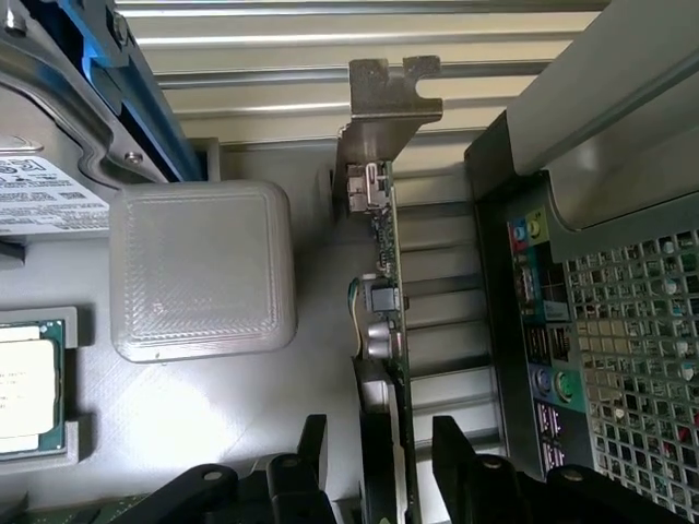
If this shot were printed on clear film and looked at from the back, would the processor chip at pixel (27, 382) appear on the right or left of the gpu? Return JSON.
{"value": "right"}

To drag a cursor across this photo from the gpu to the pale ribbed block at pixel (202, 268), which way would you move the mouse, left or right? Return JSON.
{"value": "left"}

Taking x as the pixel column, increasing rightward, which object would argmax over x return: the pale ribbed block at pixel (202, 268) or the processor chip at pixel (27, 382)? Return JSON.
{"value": "the pale ribbed block"}

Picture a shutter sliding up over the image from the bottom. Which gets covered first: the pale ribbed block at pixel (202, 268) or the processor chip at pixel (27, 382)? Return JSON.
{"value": "the processor chip"}

